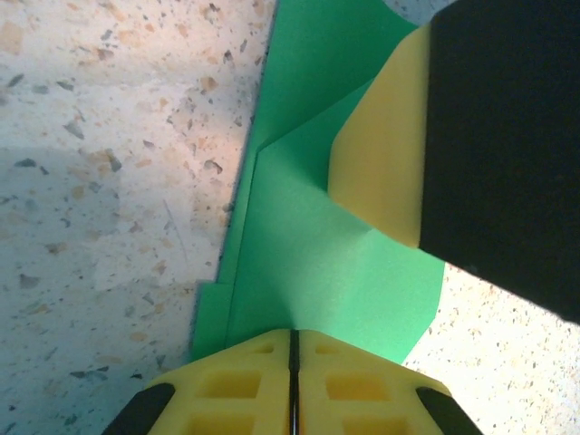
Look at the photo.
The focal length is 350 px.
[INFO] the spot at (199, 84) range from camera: 8.2 cm.
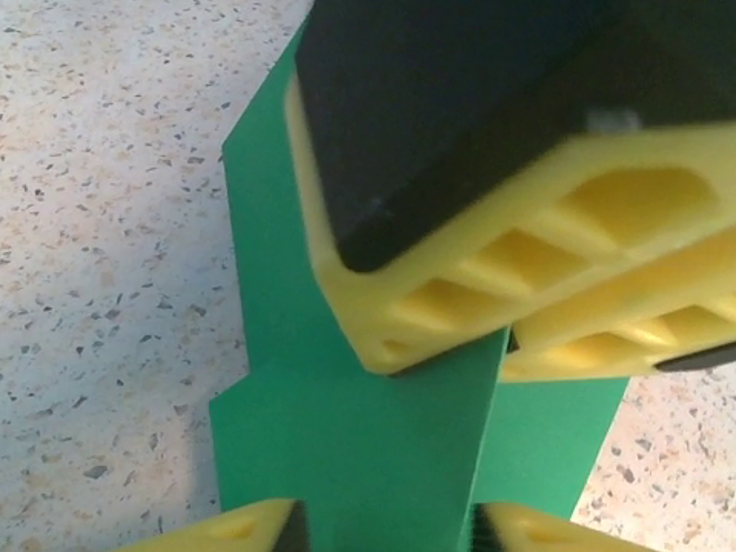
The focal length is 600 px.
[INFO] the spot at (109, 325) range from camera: 14.8 cm.
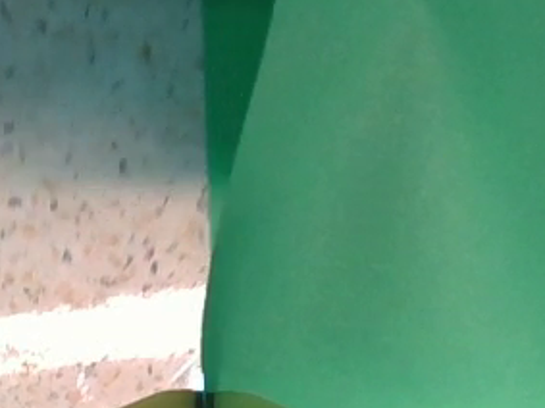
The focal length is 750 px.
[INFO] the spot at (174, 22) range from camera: 15.8 cm.
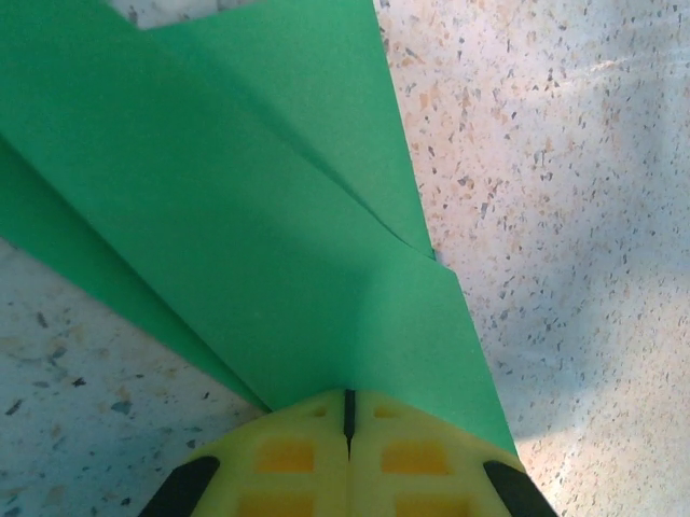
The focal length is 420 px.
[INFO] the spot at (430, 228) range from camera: 10.2 cm.
